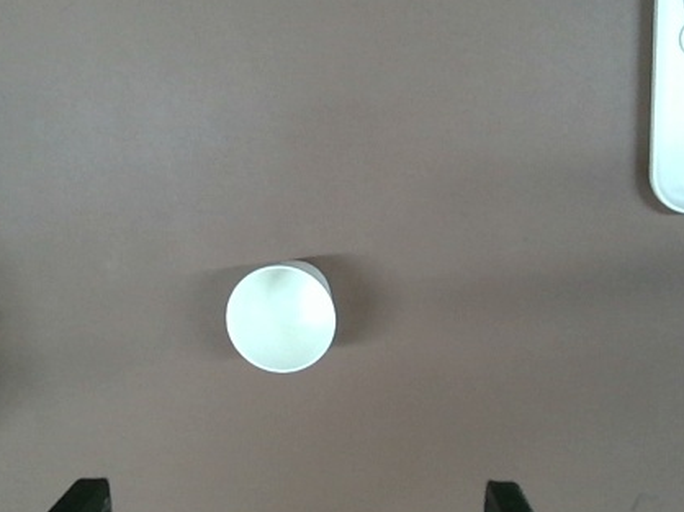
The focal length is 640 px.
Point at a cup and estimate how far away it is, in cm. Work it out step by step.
Pixel: (279, 308)
Edge pixels: (267, 265), (293, 370)
Apparent size = √((293 - 267)² + (370 - 265)²) = 108 px
Actual size ≈ 8.2 cm
Depth = focal length · actual size / apparent size = 640 · 8.2 / 108 = 48.6 cm
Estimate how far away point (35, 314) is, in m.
0.536
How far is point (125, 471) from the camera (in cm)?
56.1
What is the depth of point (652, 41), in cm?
47.9
